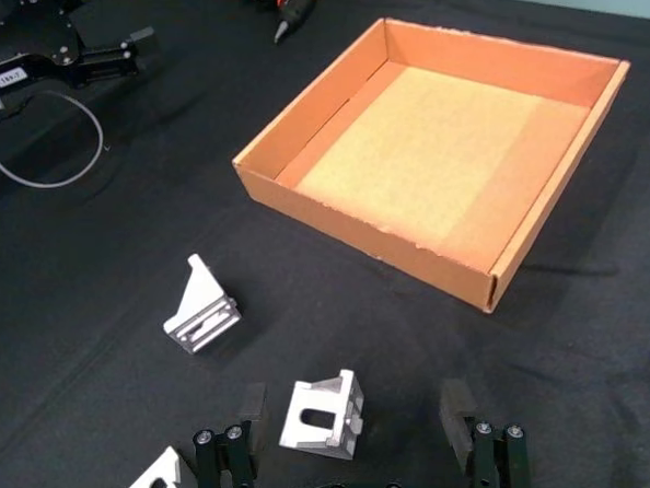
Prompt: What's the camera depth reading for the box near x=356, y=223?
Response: I'd estimate 269 mm.

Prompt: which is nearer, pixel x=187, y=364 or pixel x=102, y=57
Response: Closer: pixel x=187, y=364

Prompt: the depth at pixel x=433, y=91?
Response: 375 mm, roughly.

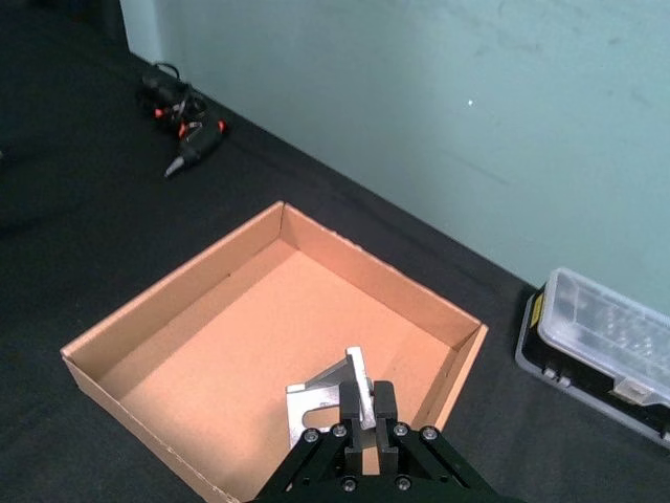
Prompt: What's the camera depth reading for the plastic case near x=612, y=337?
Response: I'd estimate 318 mm.

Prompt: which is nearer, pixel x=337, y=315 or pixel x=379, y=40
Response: Closer: pixel x=337, y=315

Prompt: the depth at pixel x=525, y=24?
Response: 535 mm, roughly.

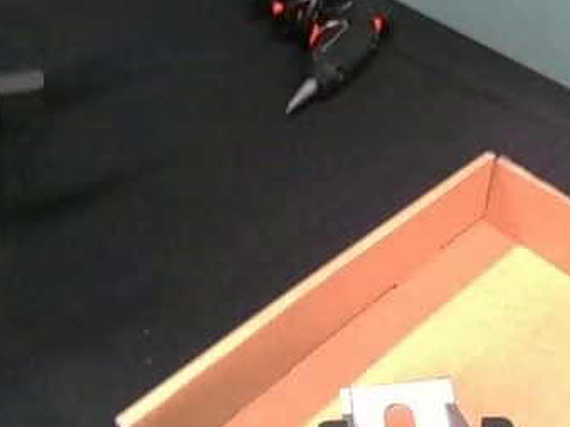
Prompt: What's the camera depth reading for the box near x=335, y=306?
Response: I'd estimate 270 mm.

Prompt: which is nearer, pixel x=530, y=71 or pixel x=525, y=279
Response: Closer: pixel x=525, y=279

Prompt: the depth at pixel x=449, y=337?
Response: 277 mm, roughly.

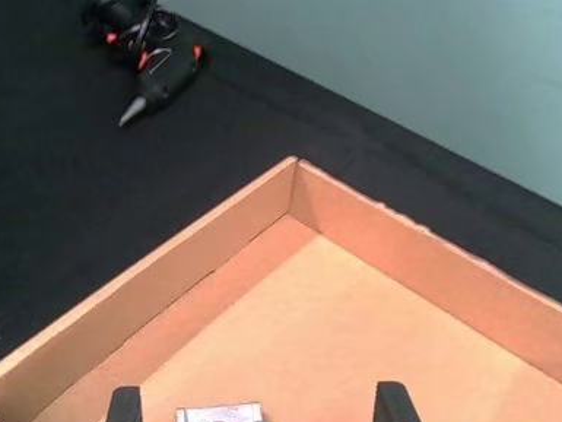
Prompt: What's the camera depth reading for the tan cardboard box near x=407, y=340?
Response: I'd estimate 291 mm.

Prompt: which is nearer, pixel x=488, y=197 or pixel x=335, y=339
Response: Closer: pixel x=335, y=339

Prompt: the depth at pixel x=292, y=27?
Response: 809 mm, roughly.

